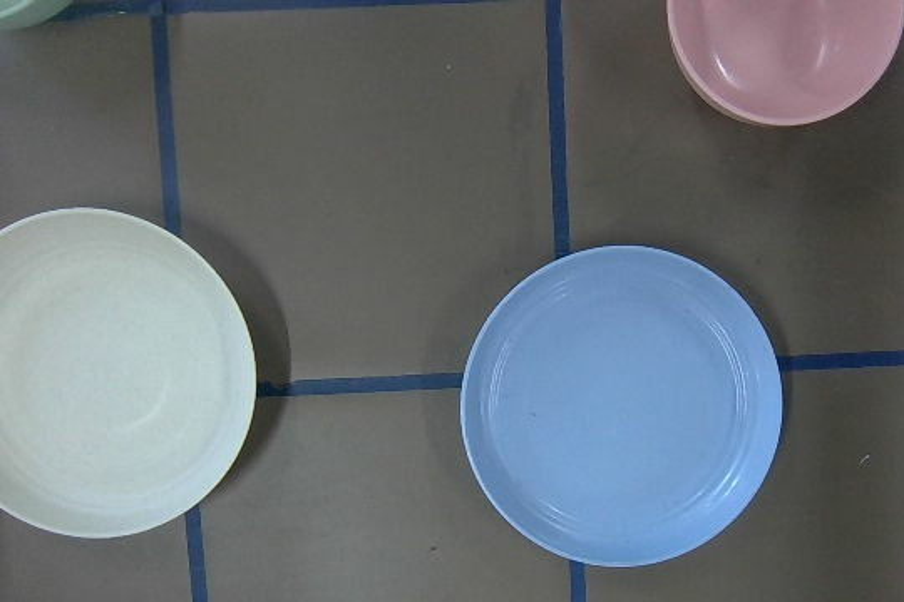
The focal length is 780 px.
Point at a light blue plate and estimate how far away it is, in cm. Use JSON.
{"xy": [623, 383], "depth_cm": 50.0}
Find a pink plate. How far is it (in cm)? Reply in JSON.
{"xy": [775, 62], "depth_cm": 48.4}
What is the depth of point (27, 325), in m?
0.483
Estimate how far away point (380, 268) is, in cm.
49.5
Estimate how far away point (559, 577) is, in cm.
51.5
